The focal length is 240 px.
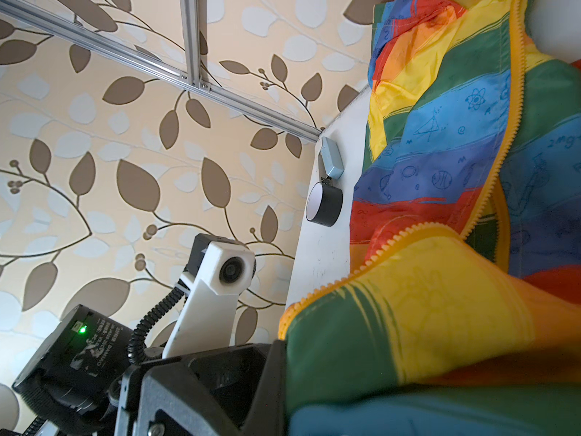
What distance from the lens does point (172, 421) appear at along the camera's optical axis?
126 mm

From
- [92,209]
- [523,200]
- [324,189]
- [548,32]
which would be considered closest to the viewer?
[523,200]

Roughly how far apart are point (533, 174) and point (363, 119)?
389 mm

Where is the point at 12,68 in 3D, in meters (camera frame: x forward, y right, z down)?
(0.611, -0.714, -0.359)

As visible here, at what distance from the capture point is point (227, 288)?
0.18 m

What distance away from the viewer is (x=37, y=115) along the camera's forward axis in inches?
24.30

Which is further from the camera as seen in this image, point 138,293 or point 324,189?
point 138,293

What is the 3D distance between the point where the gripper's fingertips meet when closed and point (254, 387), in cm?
11.5

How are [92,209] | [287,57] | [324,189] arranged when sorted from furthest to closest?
[92,209] → [287,57] → [324,189]

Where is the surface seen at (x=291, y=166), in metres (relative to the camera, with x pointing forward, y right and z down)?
(0.833, 0.003, -0.164)

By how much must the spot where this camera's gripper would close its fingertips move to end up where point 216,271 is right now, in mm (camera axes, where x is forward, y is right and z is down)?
(71, -48, -14)

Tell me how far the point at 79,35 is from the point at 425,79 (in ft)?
2.88

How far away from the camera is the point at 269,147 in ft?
2.67

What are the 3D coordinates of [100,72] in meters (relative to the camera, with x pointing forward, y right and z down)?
(0.675, -0.538, -0.386)

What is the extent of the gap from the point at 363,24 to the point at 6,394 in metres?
1.06

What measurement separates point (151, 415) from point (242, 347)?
70mm

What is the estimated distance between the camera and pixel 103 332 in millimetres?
189

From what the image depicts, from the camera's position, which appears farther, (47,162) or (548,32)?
(47,162)

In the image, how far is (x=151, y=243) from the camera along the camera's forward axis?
0.67 metres

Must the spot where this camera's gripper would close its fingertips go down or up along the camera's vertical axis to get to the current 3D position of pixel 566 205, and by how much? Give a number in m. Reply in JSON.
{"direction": "up", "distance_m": 0.057}

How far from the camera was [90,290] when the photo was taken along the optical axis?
0.61m

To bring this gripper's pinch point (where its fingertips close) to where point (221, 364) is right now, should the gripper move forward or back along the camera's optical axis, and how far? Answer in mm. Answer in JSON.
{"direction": "forward", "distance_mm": 72}

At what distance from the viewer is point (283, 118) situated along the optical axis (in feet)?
2.65

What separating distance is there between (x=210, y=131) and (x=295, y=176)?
30.3 cm

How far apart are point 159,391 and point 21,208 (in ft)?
2.48

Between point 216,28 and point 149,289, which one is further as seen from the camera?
point 149,289

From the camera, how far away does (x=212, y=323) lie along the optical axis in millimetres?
185
